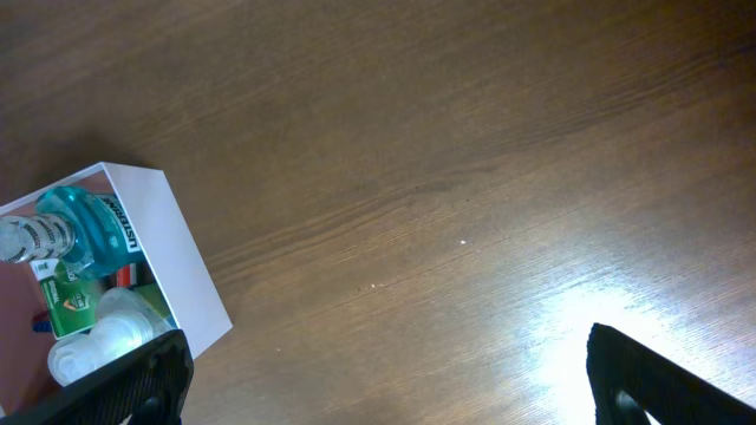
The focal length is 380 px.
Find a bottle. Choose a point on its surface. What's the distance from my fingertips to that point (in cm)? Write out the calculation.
Where the fingertips would meet: at (373, 352), depth ≈ 9.5 cm
Bottle: at (79, 231), depth ≈ 28.6 cm
Forward = object depth - fingertip depth = 28.6 - 9.5 = 19.1 cm
Right of the fingertips ≈ -22.2 cm
Down from the fingertips ≈ -1.9 cm
Total distance = sqrt(forward^2 + right^2 + down^2) = sqrt(19.1^2 + (-22.2)^2 + (-1.9)^2) = 29.3 cm
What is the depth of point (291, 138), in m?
0.42
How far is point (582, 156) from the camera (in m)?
0.41
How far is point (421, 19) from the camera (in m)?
0.41
